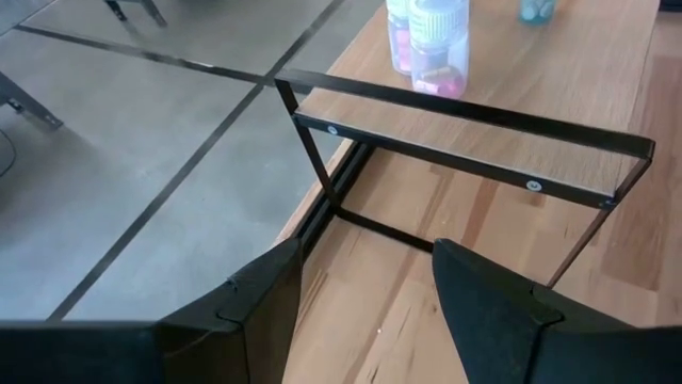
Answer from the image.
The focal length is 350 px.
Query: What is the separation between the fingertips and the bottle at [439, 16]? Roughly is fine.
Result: around 0.15 meters
